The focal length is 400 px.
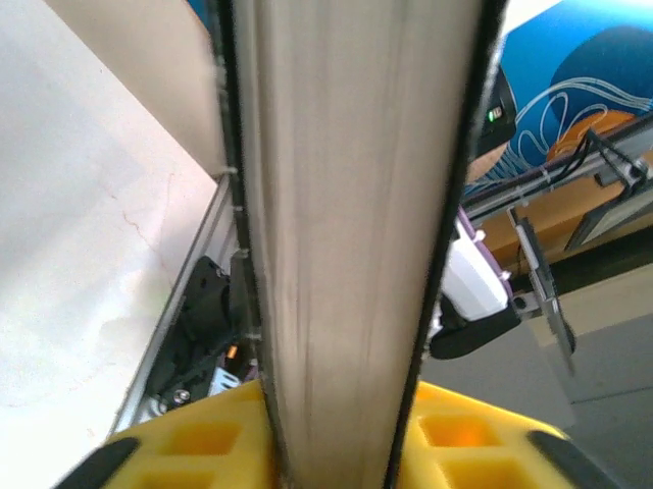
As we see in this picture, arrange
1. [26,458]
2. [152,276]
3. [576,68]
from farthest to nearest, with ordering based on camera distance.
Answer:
[576,68] → [152,276] → [26,458]

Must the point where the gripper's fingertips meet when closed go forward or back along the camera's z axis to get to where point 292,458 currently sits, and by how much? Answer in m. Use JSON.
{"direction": "back", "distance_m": 0.026}

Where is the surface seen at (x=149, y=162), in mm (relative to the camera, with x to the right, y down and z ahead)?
(-233, -104, 522)

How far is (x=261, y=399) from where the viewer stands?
0.251 feet

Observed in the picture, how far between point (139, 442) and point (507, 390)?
1.54 metres

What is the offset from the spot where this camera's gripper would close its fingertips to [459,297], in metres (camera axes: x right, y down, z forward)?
(0.135, 0.023, 0.321)

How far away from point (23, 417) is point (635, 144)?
834mm

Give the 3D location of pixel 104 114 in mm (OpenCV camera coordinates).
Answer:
(-274, -157, 488)

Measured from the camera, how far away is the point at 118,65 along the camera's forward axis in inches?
23.06

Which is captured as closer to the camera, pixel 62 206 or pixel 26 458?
pixel 26 458

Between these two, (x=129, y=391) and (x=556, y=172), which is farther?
(x=556, y=172)

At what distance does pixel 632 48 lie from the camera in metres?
0.60

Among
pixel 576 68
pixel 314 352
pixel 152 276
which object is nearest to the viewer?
pixel 314 352

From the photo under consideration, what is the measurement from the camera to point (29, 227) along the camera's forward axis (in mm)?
348

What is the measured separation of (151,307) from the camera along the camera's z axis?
427 millimetres

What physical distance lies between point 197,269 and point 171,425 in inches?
17.85

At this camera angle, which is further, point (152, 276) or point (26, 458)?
point (152, 276)

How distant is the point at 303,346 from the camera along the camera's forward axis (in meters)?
0.06

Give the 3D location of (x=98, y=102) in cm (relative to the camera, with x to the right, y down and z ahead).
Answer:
(-28.1, -17.2, 48.8)

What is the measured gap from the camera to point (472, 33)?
45 mm

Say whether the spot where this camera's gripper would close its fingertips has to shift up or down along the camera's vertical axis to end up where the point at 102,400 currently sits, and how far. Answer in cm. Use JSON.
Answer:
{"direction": "down", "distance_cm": 10.1}

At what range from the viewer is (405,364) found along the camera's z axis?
0.06m

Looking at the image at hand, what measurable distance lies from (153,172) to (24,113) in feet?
0.50

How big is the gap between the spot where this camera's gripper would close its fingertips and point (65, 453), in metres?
0.31

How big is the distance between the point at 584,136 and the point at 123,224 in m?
0.70

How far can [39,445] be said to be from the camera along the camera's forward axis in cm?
28.8

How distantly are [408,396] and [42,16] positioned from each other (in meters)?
0.61
